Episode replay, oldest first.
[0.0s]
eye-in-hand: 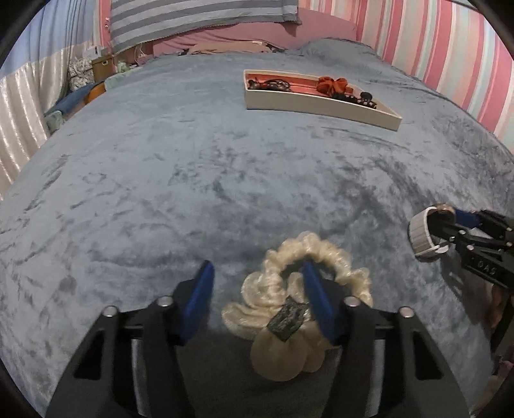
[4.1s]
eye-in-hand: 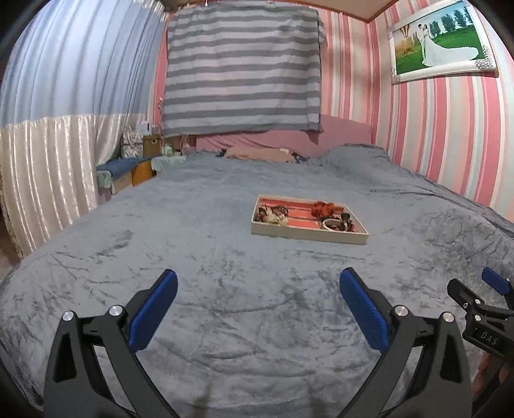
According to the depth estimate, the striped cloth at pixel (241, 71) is 1708 mm from the camera.
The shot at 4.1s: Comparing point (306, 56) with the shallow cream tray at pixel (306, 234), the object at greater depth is point (306, 56).
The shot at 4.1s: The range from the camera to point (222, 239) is 480 mm.
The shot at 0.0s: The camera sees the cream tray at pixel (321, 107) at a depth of 300 mm.
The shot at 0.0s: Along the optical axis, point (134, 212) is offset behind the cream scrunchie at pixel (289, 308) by 49 mm.
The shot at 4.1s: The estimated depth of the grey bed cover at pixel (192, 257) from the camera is 401 mm.
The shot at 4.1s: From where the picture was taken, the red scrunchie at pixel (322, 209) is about 646 mm away.
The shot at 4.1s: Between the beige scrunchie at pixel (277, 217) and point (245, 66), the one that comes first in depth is the beige scrunchie at pixel (277, 217).
